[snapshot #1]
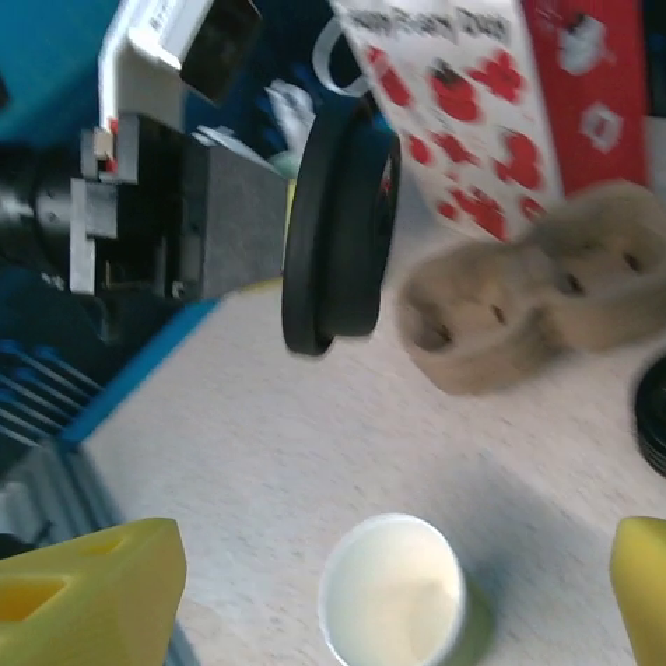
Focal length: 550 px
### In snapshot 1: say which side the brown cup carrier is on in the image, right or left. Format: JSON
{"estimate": "right"}

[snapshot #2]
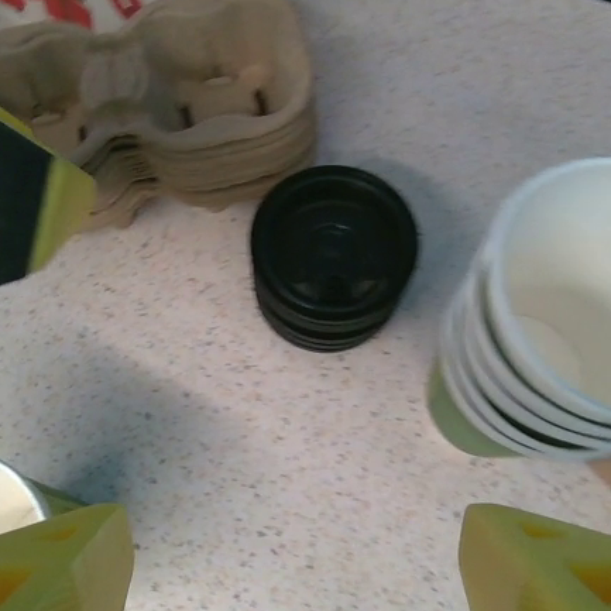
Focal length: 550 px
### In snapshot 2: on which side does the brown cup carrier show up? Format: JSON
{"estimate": "left"}

